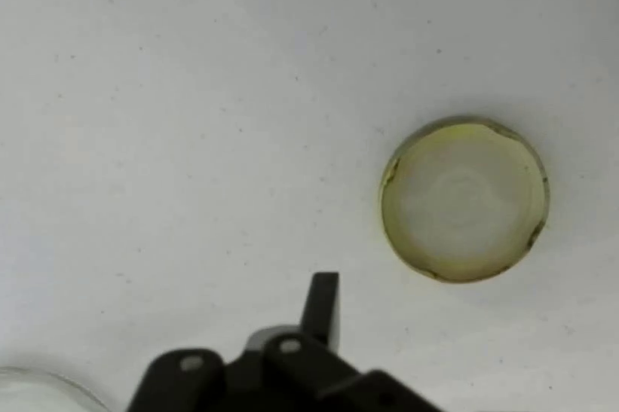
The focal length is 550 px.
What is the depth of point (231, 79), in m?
0.20
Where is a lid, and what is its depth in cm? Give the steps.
Pixel: (464, 199)
Edge pixels: (378, 199), (549, 199)
Apparent span = 549 − 378 = 171 px
Actual span ≈ 6.9 cm
Distance = focal length × actual span / apparent span = 550 × 6.9 / 171 = 22.2 cm
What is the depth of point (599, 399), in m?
0.26
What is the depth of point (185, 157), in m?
0.21
